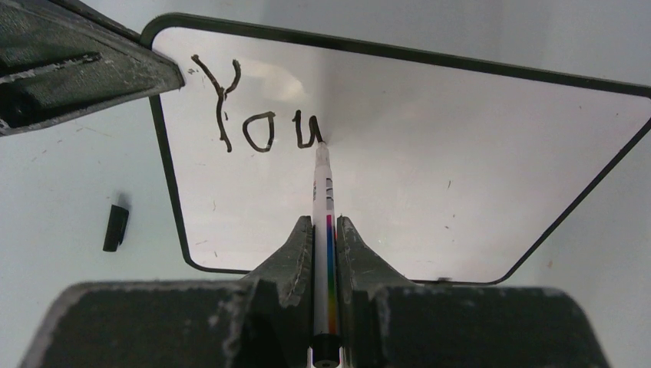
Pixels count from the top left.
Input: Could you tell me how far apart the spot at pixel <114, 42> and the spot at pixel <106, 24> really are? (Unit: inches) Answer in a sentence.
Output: The distance from the spot at pixel <114, 42> to the spot at pixel <106, 24> is 0.5 inches.
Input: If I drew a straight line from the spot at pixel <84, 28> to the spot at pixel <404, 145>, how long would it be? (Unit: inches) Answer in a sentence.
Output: Measured point to point, the spot at pixel <84, 28> and the spot at pixel <404, 145> are 6.7 inches apart.
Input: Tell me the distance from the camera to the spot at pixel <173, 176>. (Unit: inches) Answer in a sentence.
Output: The spot at pixel <173, 176> is at a depth of 8.3 inches.
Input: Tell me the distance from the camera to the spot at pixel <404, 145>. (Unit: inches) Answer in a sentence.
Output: The spot at pixel <404, 145> appears at a camera distance of 8.0 inches.
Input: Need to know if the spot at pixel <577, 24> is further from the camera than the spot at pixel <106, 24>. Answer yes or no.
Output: Yes.
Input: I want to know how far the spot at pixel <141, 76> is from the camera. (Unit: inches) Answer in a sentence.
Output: As far as I can tell, the spot at pixel <141, 76> is 6.2 inches from the camera.
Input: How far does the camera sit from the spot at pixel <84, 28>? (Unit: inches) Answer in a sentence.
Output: As far as I can tell, the spot at pixel <84, 28> is 5.5 inches from the camera.
